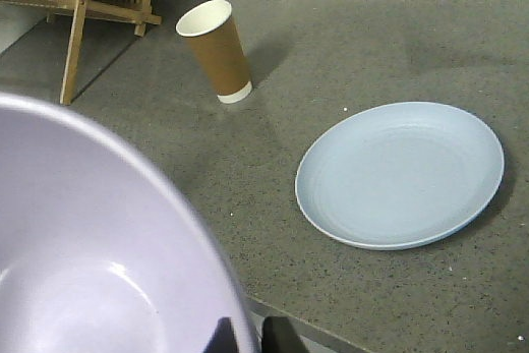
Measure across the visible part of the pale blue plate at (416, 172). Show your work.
Actual size ≈ 21.9 cm
Edges: (297, 196), (503, 155)
Size in pixels = √((503 - 297)² + (196 - 155)²) = 210 px
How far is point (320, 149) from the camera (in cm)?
63.4
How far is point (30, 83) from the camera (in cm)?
112.5
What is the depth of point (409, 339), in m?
0.463
